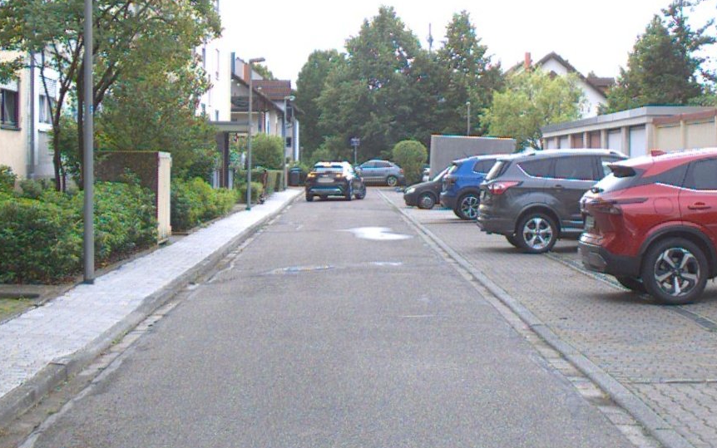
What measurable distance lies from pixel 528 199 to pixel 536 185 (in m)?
0.27

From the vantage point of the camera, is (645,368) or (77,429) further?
(645,368)

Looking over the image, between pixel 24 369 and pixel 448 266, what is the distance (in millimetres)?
10516

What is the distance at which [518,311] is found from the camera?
45.4 feet

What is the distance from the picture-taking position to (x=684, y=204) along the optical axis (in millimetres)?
14617

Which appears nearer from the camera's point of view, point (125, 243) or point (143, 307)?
point (143, 307)

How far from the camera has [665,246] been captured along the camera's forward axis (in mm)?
14631

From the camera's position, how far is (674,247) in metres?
14.6

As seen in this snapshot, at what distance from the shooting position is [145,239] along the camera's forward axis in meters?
21.6

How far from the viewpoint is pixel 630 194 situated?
48.5 feet

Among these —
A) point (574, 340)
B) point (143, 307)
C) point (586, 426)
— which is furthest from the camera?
point (143, 307)

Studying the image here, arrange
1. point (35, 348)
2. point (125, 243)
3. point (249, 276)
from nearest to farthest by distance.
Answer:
point (35, 348)
point (249, 276)
point (125, 243)

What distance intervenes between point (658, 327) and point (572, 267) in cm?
702

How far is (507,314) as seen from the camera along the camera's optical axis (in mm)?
13483

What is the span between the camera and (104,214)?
56.8ft

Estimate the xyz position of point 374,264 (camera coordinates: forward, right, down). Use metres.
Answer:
(19.67, 0.24, 0.56)

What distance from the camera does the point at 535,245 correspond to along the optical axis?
23.1 meters

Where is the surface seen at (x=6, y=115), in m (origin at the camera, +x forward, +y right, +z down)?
(32.33, -8.49, -2.51)

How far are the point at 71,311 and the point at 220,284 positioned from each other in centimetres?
401

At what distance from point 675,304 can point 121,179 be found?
437 inches

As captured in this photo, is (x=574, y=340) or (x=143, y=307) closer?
(x=574, y=340)

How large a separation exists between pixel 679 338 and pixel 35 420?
19.3ft

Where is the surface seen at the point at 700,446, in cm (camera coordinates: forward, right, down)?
(726, 183, 114)
